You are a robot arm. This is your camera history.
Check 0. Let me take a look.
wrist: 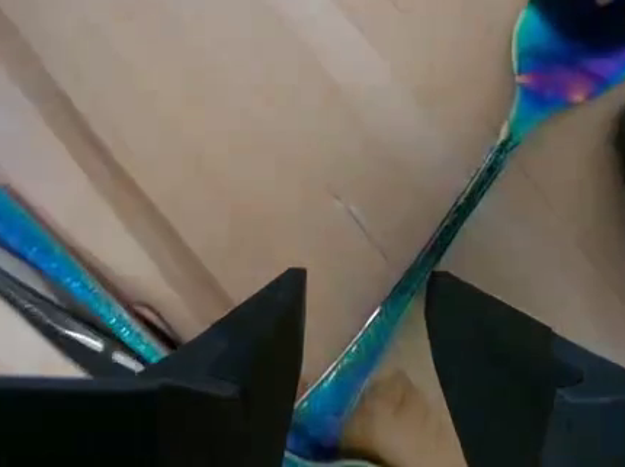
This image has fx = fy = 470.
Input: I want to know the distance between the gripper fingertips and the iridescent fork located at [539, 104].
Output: Measured from the fingertips, the iridescent fork located at [539, 104] is 0.054 m away.
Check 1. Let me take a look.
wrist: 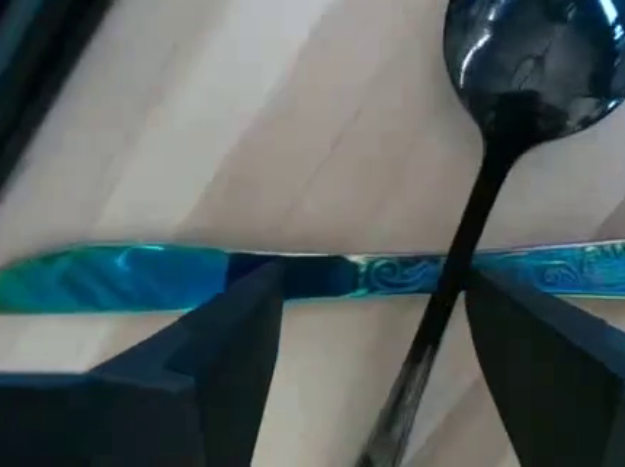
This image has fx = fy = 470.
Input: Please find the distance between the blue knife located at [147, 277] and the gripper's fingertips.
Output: From the end effector fingertips to the blue knife located at [147, 277] it is 0.065 m.
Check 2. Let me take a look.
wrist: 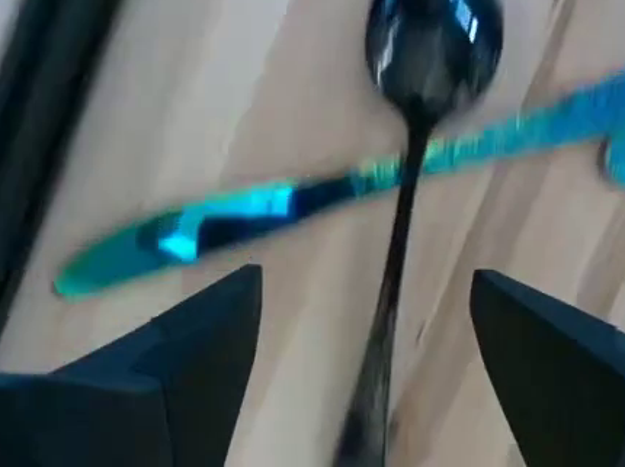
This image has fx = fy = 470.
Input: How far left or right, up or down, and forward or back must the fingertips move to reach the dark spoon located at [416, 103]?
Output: In gripper coordinates, the offset from the fingertips to the dark spoon located at [416, 103] is 0.021 m right, 0.035 m up and 0.067 m forward.
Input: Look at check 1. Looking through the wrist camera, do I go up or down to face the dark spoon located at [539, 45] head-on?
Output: In the gripper's camera frame, the direction toward the dark spoon located at [539, 45] is up.
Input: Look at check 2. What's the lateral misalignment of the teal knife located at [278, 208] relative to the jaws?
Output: I need to move sideways to line up with the teal knife located at [278, 208], and the move is 0.027 m left.
